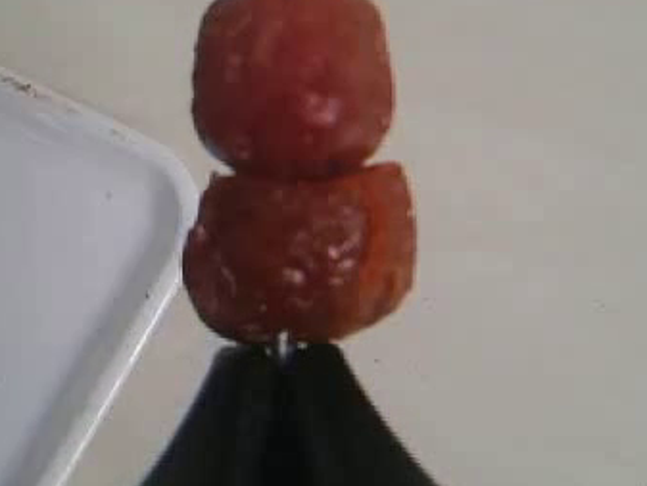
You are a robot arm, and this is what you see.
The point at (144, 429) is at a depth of 0.277 m.
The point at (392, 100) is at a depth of 0.112 m.
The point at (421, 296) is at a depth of 0.271 m.
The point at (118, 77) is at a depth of 0.316 m.
